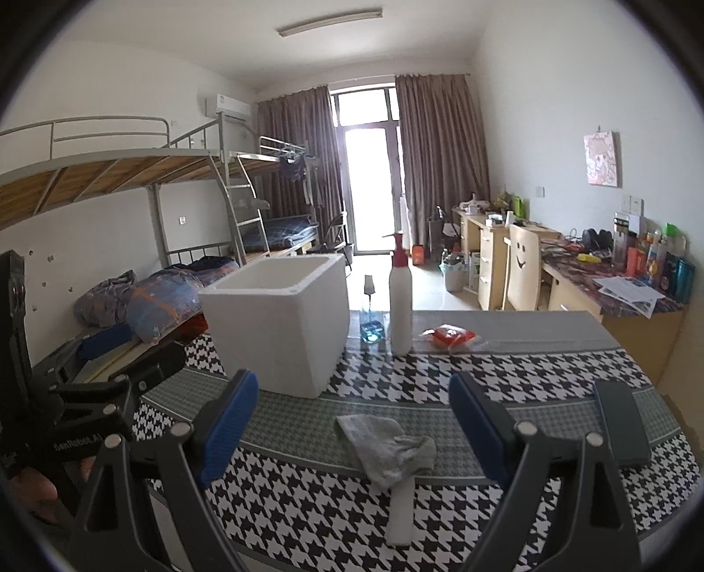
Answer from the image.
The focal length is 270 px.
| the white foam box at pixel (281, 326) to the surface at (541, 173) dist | 2.32 m |
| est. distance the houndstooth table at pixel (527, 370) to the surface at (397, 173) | 3.78 m |
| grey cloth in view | Y |
